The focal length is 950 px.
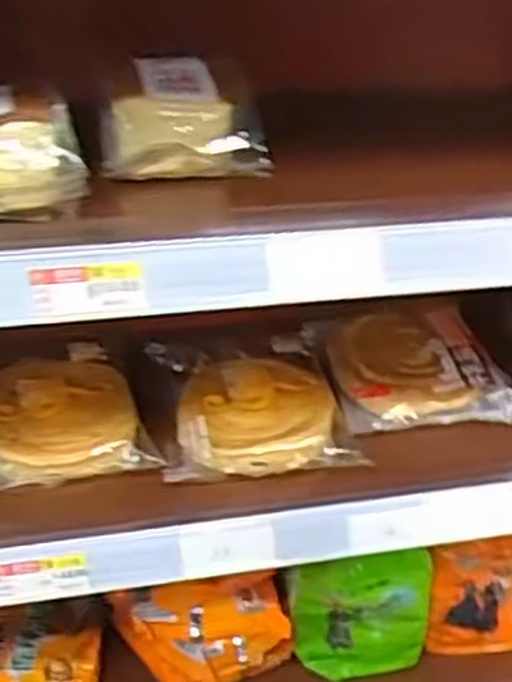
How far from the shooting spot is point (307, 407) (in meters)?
0.75

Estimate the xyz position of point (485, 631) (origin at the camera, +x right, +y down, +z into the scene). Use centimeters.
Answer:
(23.0, 29.1, 92.9)

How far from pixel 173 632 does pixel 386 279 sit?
1.341 feet

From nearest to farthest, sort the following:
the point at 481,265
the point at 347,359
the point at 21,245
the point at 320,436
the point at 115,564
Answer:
the point at 21,245 < the point at 481,265 < the point at 115,564 < the point at 320,436 < the point at 347,359

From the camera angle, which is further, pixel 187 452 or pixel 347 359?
pixel 347 359

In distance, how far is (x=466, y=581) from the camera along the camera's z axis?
2.890 feet

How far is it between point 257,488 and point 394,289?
0.20 metres

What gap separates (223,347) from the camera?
83.1cm

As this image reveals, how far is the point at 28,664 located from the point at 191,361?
324mm

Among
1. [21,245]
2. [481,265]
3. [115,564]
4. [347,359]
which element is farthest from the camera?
[347,359]

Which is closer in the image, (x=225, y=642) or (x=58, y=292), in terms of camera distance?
(x=58, y=292)

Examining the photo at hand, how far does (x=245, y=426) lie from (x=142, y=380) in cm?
12.7

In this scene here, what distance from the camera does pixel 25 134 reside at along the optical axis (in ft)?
1.74

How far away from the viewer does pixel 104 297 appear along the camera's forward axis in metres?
0.55

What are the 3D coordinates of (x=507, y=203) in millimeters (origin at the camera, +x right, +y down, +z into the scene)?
(158, -85, 601)

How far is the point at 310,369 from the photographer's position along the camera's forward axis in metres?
0.80

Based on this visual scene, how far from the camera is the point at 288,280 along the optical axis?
576 millimetres

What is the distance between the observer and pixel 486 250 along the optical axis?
60.5 centimetres

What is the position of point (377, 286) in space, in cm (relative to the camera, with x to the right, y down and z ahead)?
(7.6, -3.4, 59.2)

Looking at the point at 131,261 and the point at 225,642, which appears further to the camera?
the point at 225,642

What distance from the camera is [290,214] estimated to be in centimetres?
57.3

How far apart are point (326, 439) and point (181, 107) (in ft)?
0.91

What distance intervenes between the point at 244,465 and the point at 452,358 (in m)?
0.22
